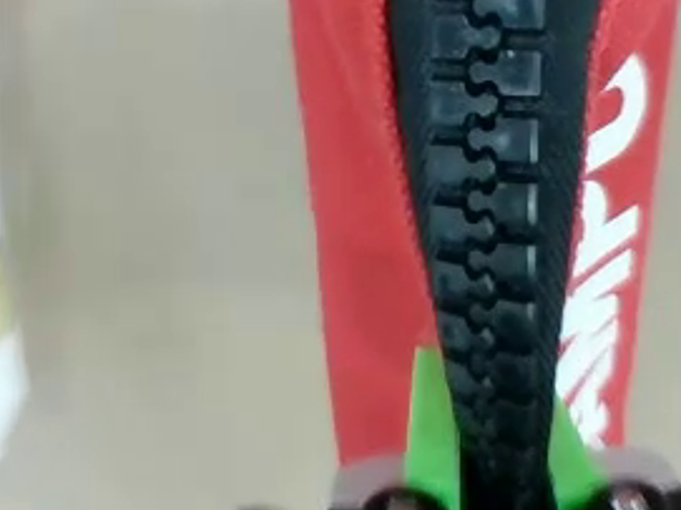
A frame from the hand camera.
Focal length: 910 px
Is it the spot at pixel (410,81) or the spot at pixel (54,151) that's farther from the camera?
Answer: the spot at pixel (54,151)
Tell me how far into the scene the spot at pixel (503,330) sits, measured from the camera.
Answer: 108 millimetres
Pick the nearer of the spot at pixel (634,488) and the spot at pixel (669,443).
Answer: the spot at pixel (634,488)
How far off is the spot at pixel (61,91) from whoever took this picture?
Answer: 330 millimetres
